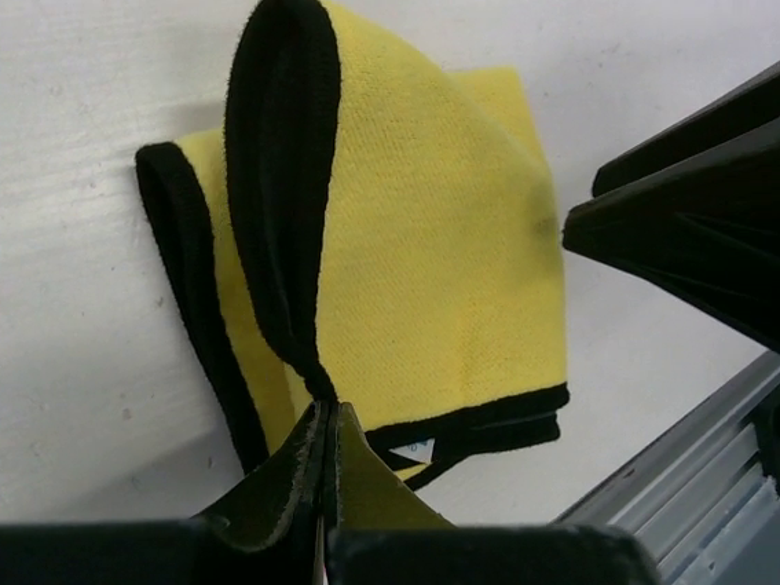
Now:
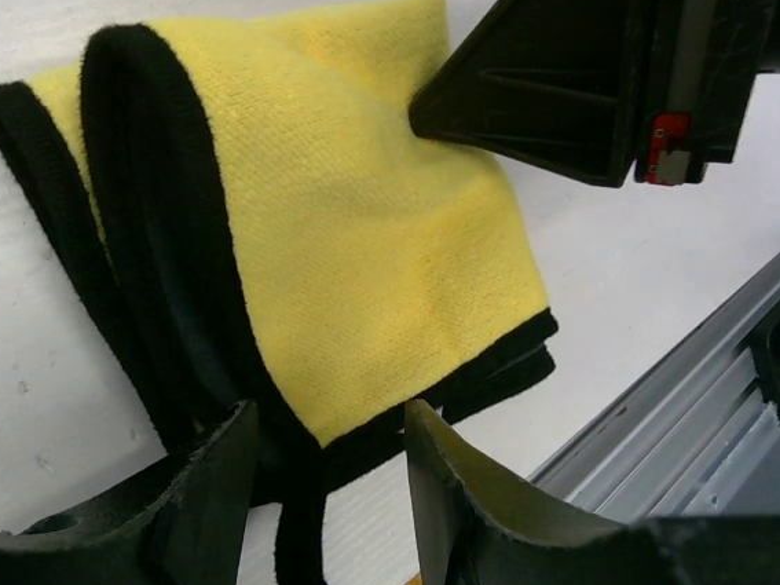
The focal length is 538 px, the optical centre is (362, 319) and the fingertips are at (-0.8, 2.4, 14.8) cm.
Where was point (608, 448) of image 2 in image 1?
[617, 506]
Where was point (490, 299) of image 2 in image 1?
[510, 362]
